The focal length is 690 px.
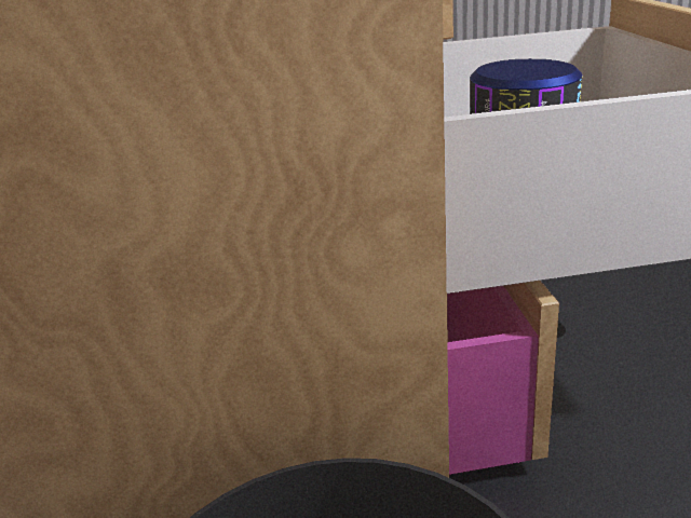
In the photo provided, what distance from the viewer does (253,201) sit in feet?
1.17

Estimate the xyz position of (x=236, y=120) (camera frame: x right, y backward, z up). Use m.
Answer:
(-0.053, -0.337, 0.067)

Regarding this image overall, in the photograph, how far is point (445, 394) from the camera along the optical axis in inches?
16.96

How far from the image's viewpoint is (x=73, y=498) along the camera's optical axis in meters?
0.43

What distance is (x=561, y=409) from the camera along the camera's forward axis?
0.57m

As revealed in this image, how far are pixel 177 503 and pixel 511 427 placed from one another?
231 millimetres

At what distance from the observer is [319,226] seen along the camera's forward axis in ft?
1.21

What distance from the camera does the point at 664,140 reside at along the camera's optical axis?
400 mm

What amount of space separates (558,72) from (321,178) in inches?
7.55

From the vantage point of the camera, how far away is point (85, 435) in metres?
0.41

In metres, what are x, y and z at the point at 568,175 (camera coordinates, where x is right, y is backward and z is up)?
(0.132, -0.402, 0.049)

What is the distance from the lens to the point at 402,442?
0.44m

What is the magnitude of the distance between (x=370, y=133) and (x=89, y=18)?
13.9cm

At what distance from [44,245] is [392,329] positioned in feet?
0.63

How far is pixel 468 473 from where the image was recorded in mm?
519

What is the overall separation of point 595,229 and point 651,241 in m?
0.04

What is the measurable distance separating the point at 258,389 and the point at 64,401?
109 mm

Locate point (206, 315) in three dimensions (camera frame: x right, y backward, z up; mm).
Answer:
(-76, -383, -31)
